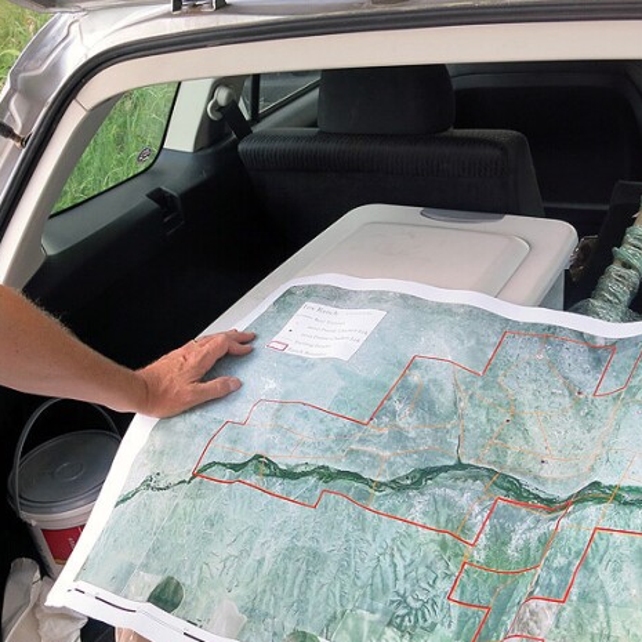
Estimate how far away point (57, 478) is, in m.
1.48
